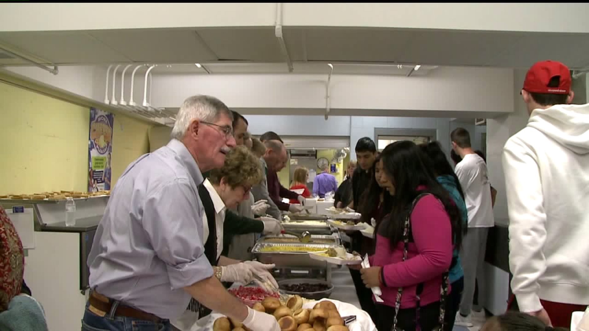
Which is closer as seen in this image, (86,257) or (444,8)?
(444,8)

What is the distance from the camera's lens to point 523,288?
3.79 feet

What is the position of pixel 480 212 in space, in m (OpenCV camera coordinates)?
(1.64, 0.41, 3.41)

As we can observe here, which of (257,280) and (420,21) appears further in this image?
(420,21)

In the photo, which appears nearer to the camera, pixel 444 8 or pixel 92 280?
pixel 92 280

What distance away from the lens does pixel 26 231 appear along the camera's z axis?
2.36 m

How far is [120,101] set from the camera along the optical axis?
13.1 feet

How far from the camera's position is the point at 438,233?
4.79ft

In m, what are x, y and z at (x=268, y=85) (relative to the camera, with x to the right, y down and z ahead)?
(-0.27, -0.86, 4.14)

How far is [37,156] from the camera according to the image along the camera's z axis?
10.5ft

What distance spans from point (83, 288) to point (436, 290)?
2.05 meters

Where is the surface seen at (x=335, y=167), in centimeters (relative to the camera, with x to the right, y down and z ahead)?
(76, 4, 727)

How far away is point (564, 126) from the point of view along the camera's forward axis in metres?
1.27

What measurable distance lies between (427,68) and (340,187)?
1843 millimetres

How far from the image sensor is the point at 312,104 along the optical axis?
161 inches

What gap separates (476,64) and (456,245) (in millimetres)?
1490

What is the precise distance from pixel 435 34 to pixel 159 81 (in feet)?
10.3

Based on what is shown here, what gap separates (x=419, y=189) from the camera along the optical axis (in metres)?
1.57

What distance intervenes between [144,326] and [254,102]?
3291 millimetres

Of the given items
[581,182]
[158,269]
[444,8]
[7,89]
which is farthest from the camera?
[7,89]

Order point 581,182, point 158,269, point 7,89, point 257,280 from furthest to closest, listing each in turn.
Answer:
point 7,89, point 257,280, point 581,182, point 158,269

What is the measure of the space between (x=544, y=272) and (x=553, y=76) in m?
0.65

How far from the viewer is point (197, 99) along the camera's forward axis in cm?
119
